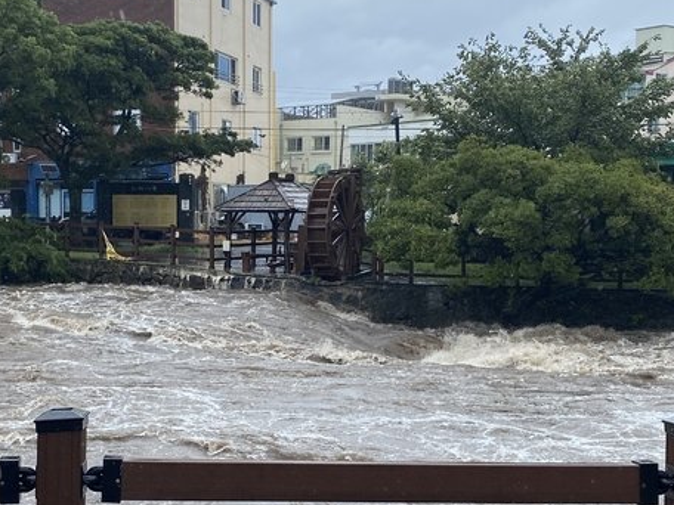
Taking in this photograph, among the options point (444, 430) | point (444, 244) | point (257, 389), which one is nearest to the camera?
point (444, 430)

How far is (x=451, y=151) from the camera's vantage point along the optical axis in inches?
1090

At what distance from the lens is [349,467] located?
10.7 feet

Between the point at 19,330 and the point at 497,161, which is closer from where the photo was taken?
the point at 19,330

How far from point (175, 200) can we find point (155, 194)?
0.77 m

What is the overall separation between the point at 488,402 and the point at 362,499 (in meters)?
10.7

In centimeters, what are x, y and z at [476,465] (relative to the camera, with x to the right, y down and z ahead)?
(45, 69, 330)

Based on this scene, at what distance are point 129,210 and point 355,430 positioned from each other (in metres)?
25.9

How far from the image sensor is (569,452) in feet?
34.0

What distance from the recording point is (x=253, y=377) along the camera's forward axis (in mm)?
15265

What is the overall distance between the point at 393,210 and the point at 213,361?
819 centimetres

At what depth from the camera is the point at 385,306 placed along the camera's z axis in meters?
24.7

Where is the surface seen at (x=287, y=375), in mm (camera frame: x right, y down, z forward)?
(-748, 1866, 15454)

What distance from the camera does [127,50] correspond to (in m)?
30.2

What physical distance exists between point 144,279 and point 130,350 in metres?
9.39

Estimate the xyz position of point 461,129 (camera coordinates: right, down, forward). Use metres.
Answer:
(3.47, -3.42, 28.29)

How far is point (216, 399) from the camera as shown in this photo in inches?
518

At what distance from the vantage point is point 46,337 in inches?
733

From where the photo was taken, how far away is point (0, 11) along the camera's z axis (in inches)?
1002

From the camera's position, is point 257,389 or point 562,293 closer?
point 257,389

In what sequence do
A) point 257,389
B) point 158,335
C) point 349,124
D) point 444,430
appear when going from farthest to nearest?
point 349,124
point 158,335
point 257,389
point 444,430

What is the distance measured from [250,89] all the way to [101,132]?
14.8 meters

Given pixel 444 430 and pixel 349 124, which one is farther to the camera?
pixel 349 124
